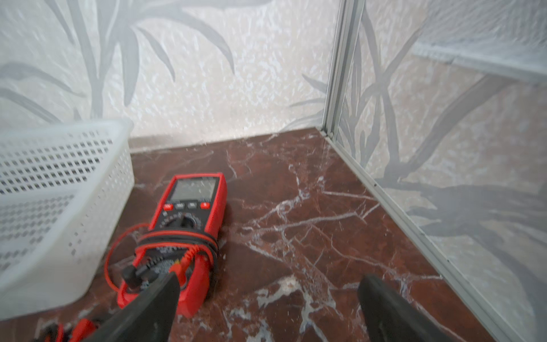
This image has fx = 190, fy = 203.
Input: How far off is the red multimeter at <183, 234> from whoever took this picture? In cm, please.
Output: 20.2 cm
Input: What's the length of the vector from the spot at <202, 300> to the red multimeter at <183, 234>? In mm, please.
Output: 63 mm
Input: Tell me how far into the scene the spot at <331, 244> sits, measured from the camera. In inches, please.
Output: 10.1 in
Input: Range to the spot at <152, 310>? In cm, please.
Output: 7.4 cm
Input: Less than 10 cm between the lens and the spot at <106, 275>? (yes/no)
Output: no
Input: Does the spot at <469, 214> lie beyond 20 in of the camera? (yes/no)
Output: no
